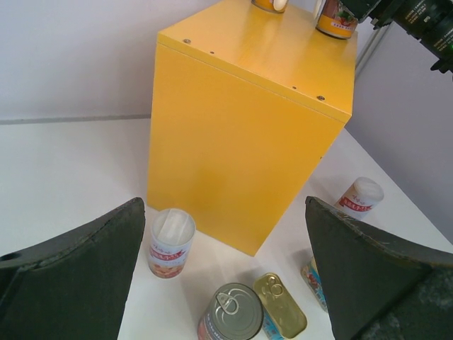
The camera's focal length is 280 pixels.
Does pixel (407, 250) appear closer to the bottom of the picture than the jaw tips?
Yes
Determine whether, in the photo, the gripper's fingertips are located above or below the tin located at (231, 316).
Above
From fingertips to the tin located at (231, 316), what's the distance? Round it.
About 27 centimetres
